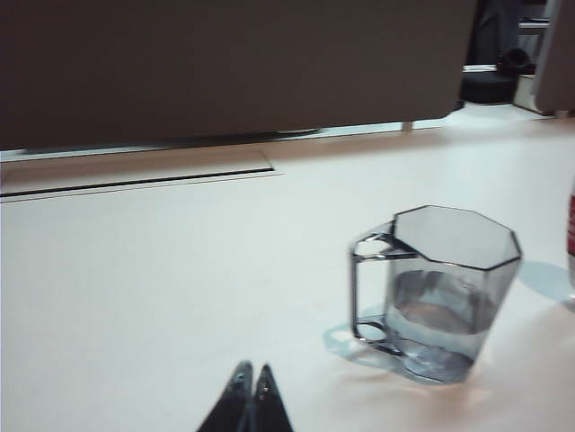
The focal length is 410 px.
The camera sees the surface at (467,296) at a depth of 25.1 centimetres.
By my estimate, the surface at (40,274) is 39.5 centimetres from the camera.
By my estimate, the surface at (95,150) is 69.4 centimetres from the camera.
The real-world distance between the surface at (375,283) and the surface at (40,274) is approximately 32.1 centimetres.
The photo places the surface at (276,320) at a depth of 34.2 centimetres.
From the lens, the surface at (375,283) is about 38.9 centimetres away.
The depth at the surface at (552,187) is 59.1 centimetres.
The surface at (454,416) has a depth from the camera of 26.7 centimetres.
